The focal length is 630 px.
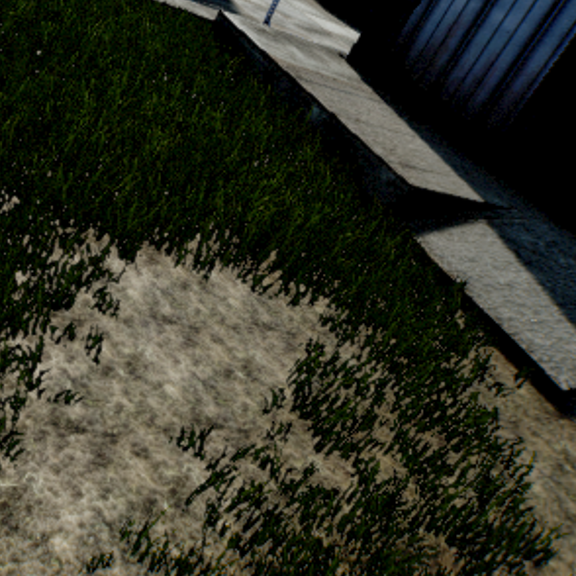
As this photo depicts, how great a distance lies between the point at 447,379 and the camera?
6.17m

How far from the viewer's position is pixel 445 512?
14.9 ft

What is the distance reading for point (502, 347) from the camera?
24.9 ft

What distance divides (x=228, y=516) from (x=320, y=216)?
380cm

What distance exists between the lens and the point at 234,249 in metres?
5.95

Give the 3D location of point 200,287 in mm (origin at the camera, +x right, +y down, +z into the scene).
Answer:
(-811, -30, 5561)

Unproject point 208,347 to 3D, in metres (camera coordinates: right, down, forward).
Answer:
(-0.66, 0.45, 4.96)

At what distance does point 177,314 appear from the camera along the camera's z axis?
5085 mm

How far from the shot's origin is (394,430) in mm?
5191

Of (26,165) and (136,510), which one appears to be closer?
(136,510)

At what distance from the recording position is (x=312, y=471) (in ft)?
14.1

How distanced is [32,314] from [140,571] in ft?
5.52

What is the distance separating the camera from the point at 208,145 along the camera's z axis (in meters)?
7.41

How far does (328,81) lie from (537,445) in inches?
299

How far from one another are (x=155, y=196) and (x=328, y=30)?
1682cm

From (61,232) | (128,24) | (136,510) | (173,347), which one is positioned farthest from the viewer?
(128,24)

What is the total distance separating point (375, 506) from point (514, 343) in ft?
13.2

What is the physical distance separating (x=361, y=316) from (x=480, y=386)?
134cm

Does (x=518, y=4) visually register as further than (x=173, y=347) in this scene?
Yes

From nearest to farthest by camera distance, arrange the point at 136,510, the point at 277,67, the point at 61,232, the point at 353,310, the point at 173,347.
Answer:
1. the point at 136,510
2. the point at 173,347
3. the point at 61,232
4. the point at 353,310
5. the point at 277,67

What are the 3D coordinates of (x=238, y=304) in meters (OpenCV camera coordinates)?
(-0.49, 0.12, 5.64)

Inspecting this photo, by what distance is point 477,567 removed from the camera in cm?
440
